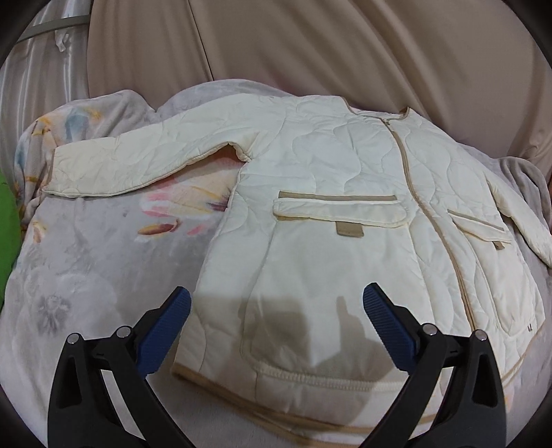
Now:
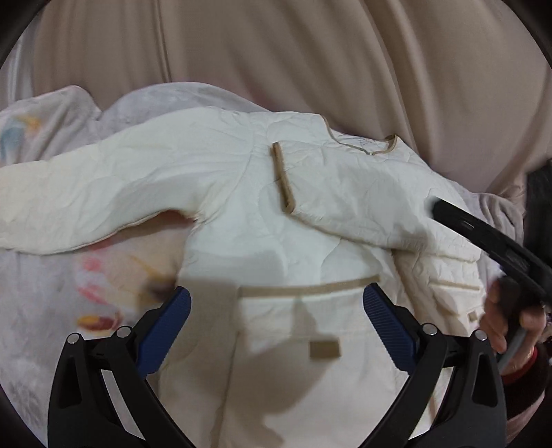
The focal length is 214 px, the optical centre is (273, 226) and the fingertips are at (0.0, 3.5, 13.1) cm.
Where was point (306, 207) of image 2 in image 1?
[330, 148]
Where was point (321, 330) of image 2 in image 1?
[345, 217]
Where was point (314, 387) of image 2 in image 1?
[342, 254]
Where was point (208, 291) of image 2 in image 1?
[254, 195]
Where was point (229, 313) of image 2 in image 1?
[270, 206]
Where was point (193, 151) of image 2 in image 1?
[240, 121]
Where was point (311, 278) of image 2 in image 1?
[336, 191]
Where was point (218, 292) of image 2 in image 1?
[261, 194]
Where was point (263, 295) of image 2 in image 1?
[297, 197]
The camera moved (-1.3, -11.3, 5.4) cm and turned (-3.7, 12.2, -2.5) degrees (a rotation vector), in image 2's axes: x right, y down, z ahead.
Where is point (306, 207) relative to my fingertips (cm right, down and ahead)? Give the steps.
In image 1: (330, 148)
Lens distortion: too large to triangulate
Depth by eye ≈ 25.0 cm
Right of the camera = (x - centre x) × depth / focal length = (306 - 273) × 25.0 / 214 = 3.9 cm
Down from the camera = (y - centre y) × depth / focal length = (207 - 226) × 25.0 / 214 = -2.2 cm
Offset = (right, down, depth) - fingertips = (3.9, -2.2, 25.0) - (0.0, 3.5, 13.1) = (3.9, -5.7, 11.9) cm
Would the fingertips close on that exact spot? no
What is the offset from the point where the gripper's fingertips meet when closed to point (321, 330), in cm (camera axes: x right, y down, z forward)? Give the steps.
In image 1: (345, 217)
Lens distortion: too large to triangulate
Depth by eye ≈ 17.3 cm
Right of the camera ≈ 4.3 cm
Down from the camera ≈ 9.4 cm
Offset = (right, down, depth) - fingertips = (4.3, 9.4, 17.3) - (0.0, 3.5, 13.1) = (4.3, 5.9, 4.2) cm
Would the fingertips close on that exact spot? no
